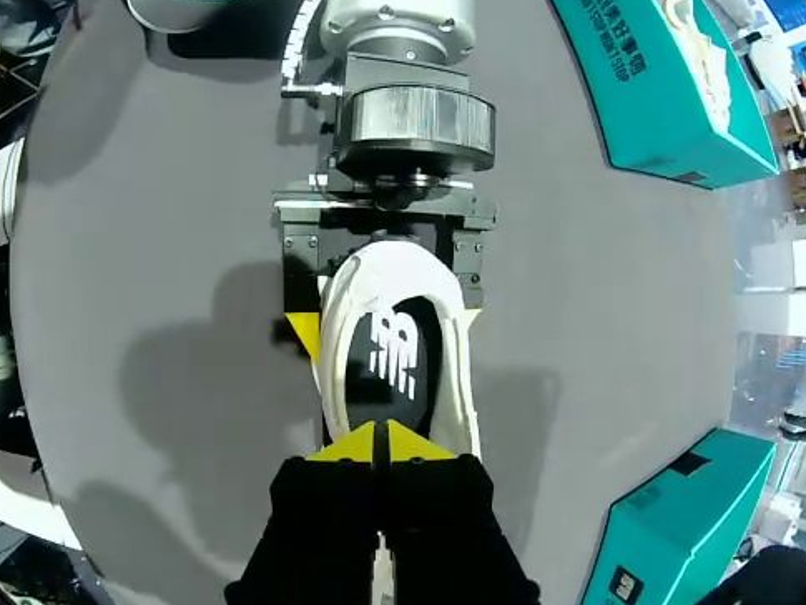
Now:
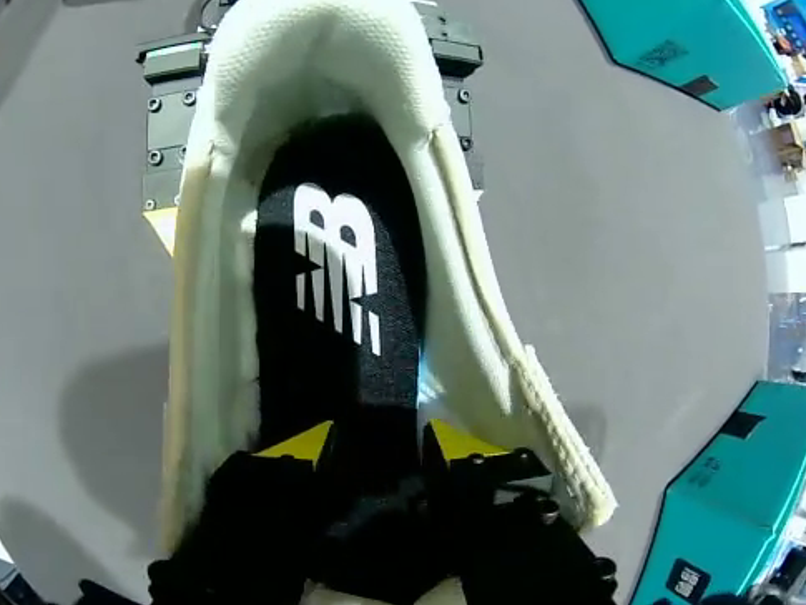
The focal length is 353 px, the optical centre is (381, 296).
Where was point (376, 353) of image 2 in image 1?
[411, 398]
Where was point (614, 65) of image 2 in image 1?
[611, 168]
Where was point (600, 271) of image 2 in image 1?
[566, 342]
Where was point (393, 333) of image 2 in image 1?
[421, 389]
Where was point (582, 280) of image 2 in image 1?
[550, 348]
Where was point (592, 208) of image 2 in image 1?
[567, 296]
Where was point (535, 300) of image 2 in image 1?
[514, 361]
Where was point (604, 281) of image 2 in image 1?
[568, 349]
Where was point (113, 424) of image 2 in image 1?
[221, 427]
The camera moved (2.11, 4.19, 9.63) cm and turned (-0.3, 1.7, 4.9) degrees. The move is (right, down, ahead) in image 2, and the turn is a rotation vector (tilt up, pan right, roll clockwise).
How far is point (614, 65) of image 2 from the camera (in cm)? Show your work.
Match in image 1: (611, 168)
Lens distortion: too large to triangulate
Depth by eye ≈ 21.0 cm
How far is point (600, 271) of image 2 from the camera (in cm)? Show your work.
Match in image 1: (566, 342)
Lens distortion: too large to triangulate
Depth by eye ≈ 19.5 cm
